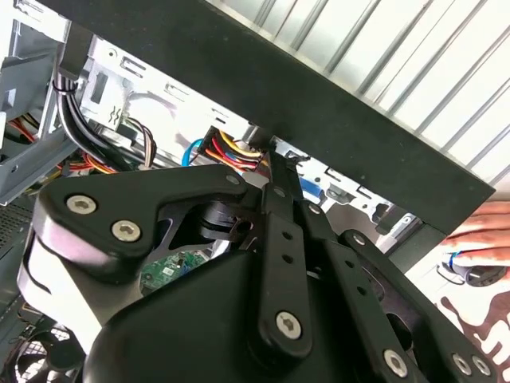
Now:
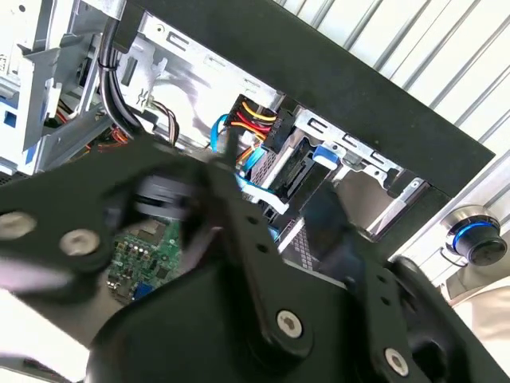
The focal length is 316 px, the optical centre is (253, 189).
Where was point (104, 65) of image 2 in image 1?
[60, 89]
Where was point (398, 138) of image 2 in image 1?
[387, 173]
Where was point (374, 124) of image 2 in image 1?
[360, 158]
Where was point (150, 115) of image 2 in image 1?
[128, 130]
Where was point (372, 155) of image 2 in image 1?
[358, 189]
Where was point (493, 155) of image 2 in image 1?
[493, 190]
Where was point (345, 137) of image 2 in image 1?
[327, 171]
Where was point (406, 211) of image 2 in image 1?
[398, 247]
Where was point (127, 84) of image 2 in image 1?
[97, 101]
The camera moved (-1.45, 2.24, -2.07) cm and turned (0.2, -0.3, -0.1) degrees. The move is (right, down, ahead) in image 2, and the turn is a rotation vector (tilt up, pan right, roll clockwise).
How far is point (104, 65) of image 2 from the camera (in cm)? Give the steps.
Same point in image 1: (60, 89)
Lens distortion: small
Corrected for the turn = (60, 89) rotated by (-0.2, 0.3, 0.1) degrees = (63, 90)
Parallax in x = 63 - 104 = -41 px
Pixels from centre = 63 - 253 = -190 px
Depth = (focal length * move right - pixels from centre * move ahead) / parallax = (316 * (-1.45) - (-190) * (-2.07)) / (-41) = (-458.2 - 393.3) / (-41) = -851.5 / (-41) = 20.8 cm
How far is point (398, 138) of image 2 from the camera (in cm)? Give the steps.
Same point in image 1: (387, 173)
Lens distortion: small
Corrected for the turn = (387, 173) rotated by (-0.2, 0.3, 0.1) degrees = (389, 174)
Parallax in y = 174 - 138 = 36 px
Pixels from centre = 174 - 189 = -15 px
Depth = (focal length * move down - pixels from centre * move ahead) / parallax = (316 * 2.24 - (-15) * (-2.07)) / 36 = (707.84 - 31.05) / 36 = 676.79 / 36 = 18.8 cm
